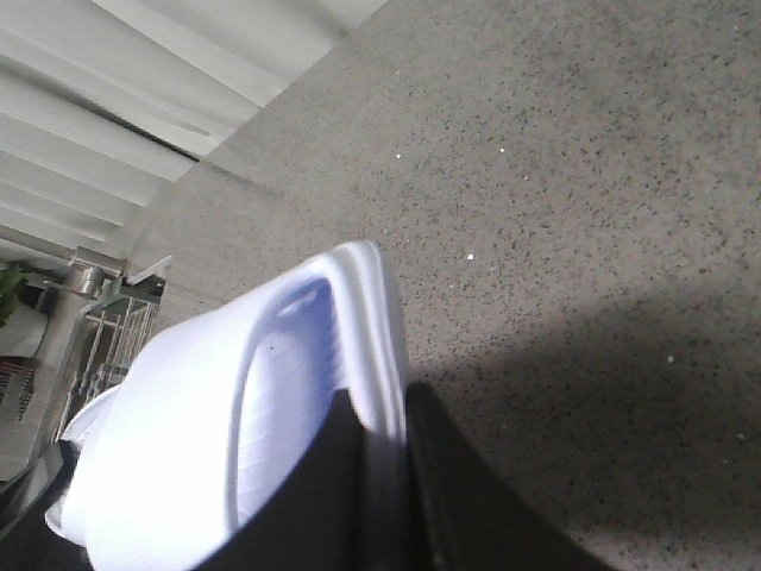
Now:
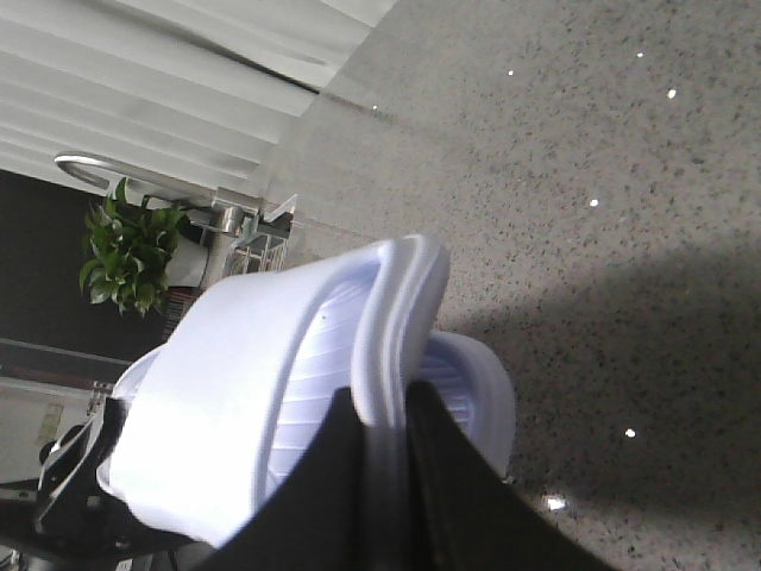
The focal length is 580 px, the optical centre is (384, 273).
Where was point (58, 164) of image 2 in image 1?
out of view
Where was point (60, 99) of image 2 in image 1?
out of view
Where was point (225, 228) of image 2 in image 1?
[82, 290]
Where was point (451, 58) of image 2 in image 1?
[342, 141]
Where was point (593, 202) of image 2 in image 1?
[470, 256]
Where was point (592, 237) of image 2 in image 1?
[470, 282]
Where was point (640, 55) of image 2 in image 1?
[501, 150]
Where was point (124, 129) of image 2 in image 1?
out of view
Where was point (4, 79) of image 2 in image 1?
out of view
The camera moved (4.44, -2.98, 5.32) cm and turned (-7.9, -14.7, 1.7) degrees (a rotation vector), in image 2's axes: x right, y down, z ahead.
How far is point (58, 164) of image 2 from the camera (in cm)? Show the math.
Match in image 1: out of view, so can't triangulate
Depth ≈ 115.6 cm
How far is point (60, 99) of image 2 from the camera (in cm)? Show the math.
Match in image 1: out of view, so can't triangulate
Depth ≈ 120.7 cm
